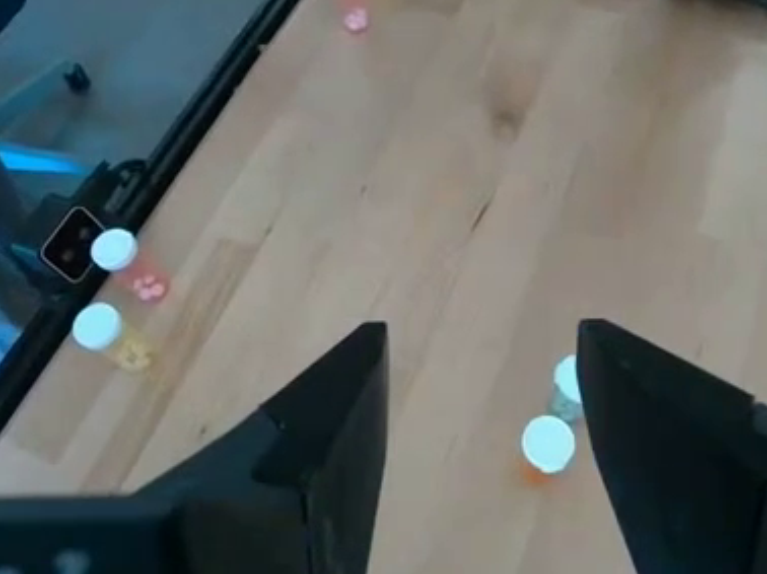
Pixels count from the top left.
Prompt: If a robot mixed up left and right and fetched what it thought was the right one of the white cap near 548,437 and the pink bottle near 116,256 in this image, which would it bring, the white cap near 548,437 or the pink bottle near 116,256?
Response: the pink bottle

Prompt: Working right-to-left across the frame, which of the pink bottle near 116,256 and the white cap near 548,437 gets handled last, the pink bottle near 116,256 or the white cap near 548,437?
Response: the pink bottle

